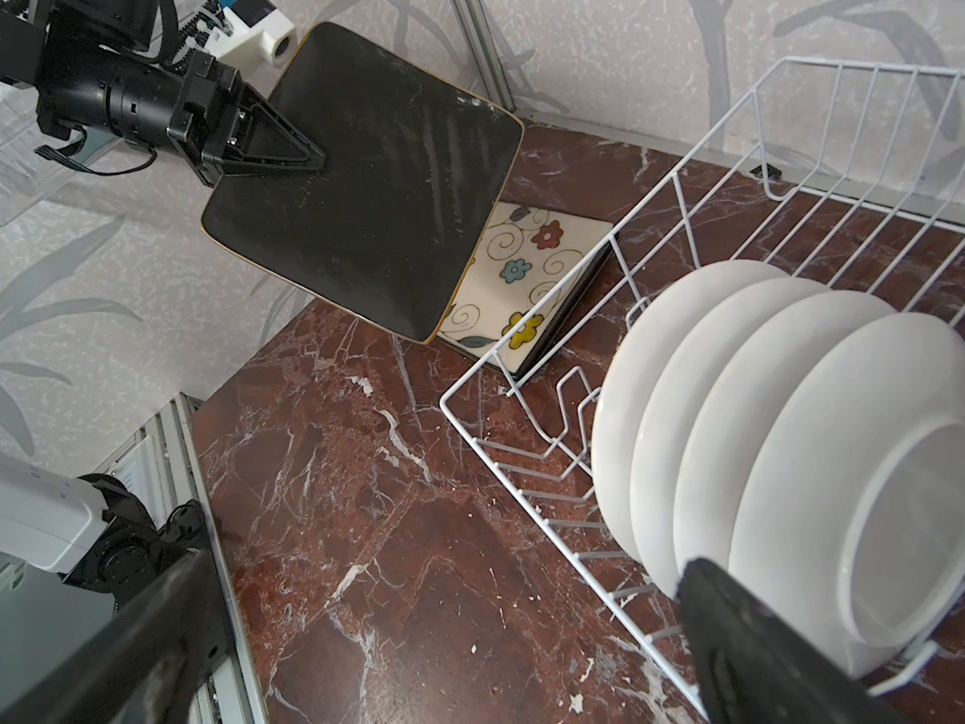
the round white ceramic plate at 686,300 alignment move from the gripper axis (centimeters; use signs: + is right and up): [14.3, -2.9]
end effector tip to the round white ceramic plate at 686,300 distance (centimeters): 22.9
